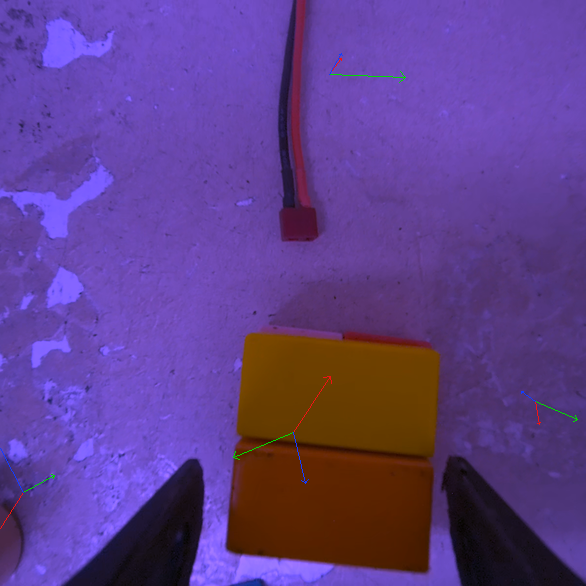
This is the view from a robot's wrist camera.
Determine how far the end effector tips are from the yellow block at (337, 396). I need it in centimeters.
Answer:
2.3
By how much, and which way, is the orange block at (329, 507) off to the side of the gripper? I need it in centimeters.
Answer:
0.3 to the right
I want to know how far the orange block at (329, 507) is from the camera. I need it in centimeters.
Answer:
9.3
